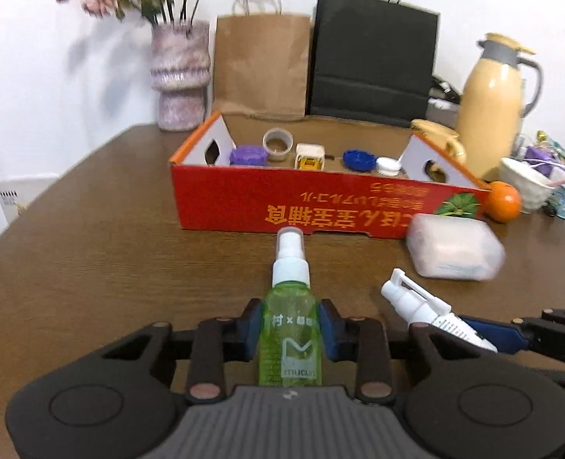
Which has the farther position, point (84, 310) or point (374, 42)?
point (374, 42)

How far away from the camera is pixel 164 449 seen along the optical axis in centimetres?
3.8

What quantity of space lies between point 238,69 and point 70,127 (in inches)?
21.56

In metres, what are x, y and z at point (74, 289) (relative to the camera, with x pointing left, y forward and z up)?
(0.183, 0.205, -0.051)

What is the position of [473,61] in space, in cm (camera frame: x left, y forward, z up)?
(-50.4, 55.9, 45.2)

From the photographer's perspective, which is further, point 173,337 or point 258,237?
point 258,237

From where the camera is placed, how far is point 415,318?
6.66 inches

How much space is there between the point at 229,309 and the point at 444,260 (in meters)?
0.180

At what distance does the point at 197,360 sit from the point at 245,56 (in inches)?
24.55

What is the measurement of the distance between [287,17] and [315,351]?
623 millimetres

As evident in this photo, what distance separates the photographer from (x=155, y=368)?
0.229 feet

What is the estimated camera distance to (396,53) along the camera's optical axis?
1.585 ft

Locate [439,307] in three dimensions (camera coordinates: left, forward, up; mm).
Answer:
(-98, 160, -49)

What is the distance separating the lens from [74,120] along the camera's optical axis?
25.58 inches

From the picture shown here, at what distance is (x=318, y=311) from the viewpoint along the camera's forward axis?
14.9cm

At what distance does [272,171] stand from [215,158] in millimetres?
148

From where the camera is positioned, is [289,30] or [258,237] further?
[289,30]

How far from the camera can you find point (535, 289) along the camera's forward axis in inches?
9.15

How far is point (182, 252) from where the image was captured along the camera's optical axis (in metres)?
0.257

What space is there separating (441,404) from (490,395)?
12 millimetres

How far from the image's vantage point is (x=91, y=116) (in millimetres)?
650

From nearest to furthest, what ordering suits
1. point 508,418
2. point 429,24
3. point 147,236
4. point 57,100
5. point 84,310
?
1. point 508,418
2. point 84,310
3. point 147,236
4. point 429,24
5. point 57,100

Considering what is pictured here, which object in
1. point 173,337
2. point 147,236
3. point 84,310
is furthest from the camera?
point 147,236
